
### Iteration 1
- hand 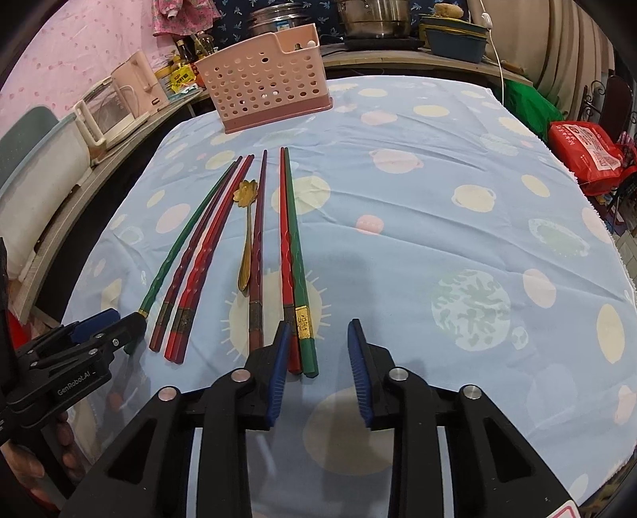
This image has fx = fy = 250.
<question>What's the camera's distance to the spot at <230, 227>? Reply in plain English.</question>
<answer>I'd say 0.201 m.</answer>
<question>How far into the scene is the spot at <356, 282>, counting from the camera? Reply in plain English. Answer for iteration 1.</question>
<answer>Roughly 0.147 m from the viewpoint.</answer>
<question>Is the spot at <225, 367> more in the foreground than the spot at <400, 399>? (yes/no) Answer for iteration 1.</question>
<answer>no</answer>

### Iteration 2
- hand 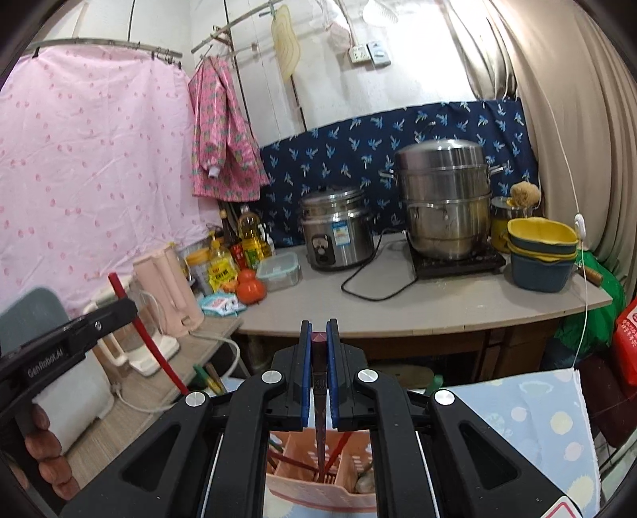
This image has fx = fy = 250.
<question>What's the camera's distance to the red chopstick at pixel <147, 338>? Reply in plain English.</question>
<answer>Close to 0.149 m.</answer>
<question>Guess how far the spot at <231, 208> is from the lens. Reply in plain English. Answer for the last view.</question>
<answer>That's 1.058 m.</answer>
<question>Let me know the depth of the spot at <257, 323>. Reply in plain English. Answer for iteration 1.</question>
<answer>Roughly 0.140 m.</answer>
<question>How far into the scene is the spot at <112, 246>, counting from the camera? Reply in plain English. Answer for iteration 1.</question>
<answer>It's roughly 0.248 m from the lens.</answer>
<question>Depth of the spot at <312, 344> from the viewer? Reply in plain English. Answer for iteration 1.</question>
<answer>Maybe 0.128 m.</answer>
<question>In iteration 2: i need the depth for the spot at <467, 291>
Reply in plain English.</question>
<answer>Approximately 0.547 m.</answer>
